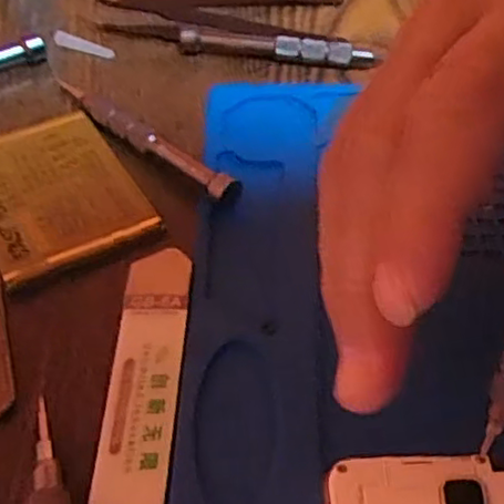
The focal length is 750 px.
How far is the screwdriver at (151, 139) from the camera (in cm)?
28.5
